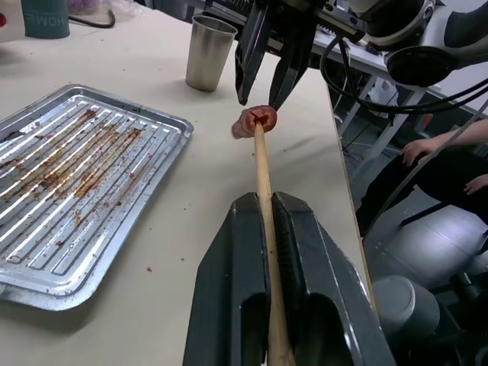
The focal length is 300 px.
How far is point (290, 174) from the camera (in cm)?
32.8
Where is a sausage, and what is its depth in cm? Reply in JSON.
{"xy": [264, 114], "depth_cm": 14.7}
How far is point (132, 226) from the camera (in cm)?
19.8
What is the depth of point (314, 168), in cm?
35.1
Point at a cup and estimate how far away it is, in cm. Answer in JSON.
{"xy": [212, 36], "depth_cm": 38.0}
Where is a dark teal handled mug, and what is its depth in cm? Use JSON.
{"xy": [46, 20], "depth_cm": 40.4}
